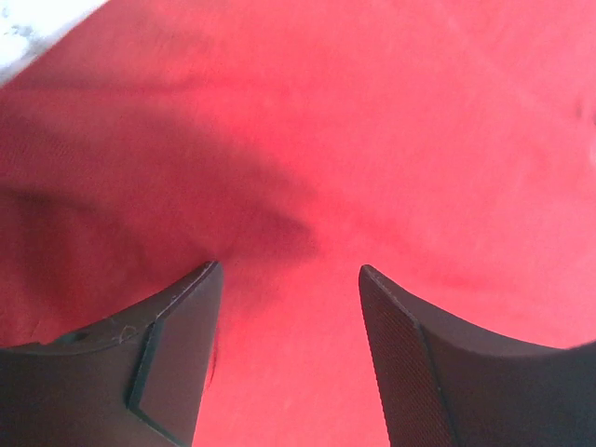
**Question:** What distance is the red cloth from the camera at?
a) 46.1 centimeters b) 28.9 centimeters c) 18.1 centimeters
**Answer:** c

